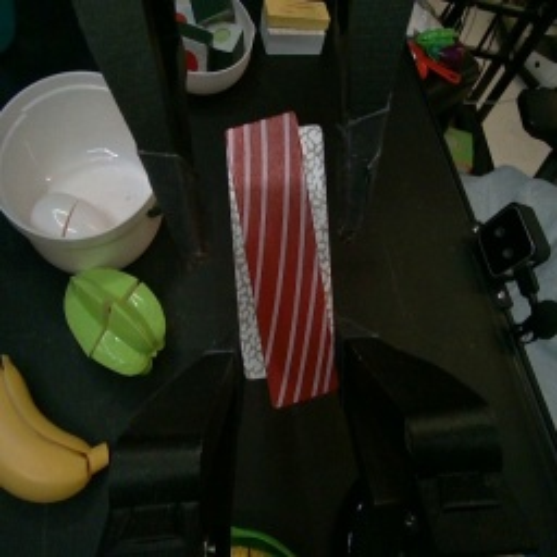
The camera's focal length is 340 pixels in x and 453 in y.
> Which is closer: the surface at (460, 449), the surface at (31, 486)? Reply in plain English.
When the surface at (460, 449) and the surface at (31, 486) are compared by distance to the camera, the closer is the surface at (460, 449).
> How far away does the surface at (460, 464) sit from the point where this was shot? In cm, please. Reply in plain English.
The z-distance from the camera to the surface at (460, 464) is 7.2 cm.
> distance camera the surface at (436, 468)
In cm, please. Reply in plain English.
The camera sees the surface at (436, 468) at a depth of 7.2 cm.
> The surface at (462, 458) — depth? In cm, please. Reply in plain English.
From where the picture was taken, the surface at (462, 458) is about 7.2 cm away.
